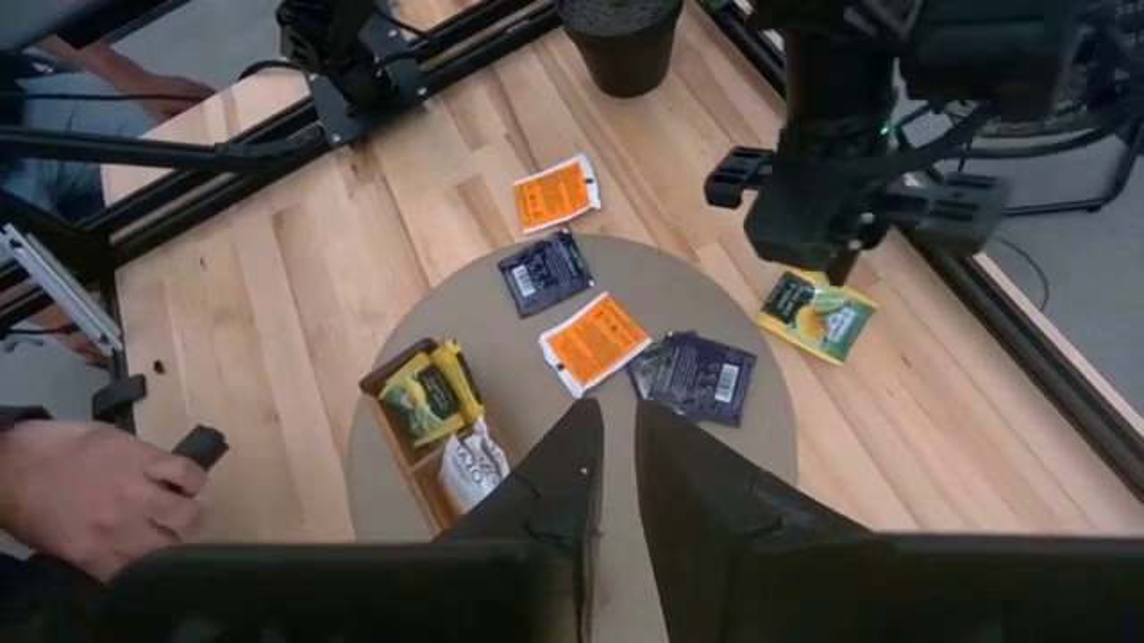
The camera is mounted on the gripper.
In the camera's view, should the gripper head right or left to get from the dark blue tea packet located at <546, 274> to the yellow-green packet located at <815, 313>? Right.
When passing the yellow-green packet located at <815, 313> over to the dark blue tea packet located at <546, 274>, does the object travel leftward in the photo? Yes.
